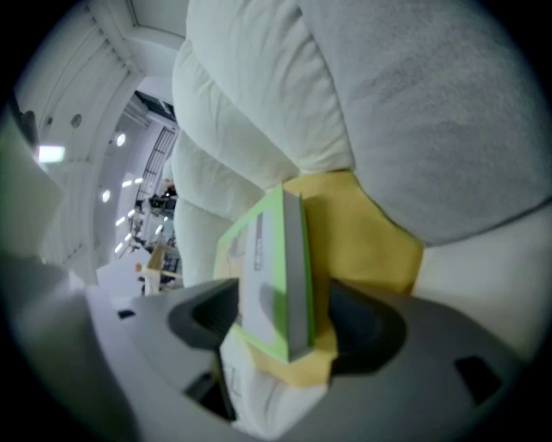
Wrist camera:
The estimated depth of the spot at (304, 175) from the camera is 22 cm.
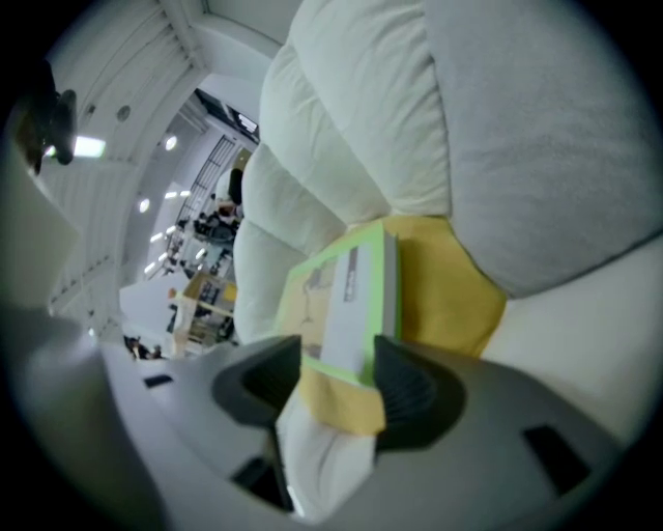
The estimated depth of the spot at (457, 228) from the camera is 15 cm.
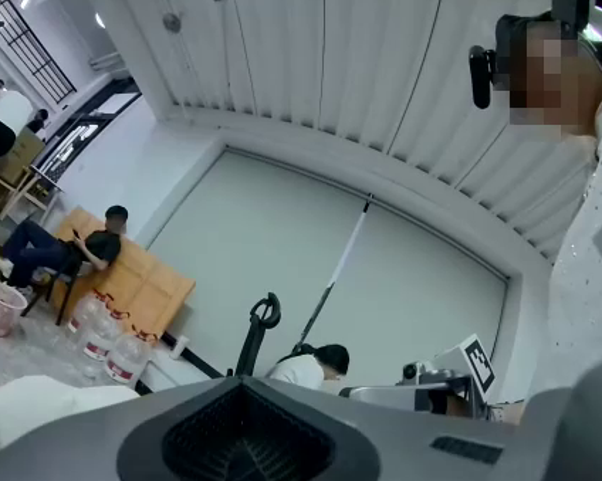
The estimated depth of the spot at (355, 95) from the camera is 186 cm.
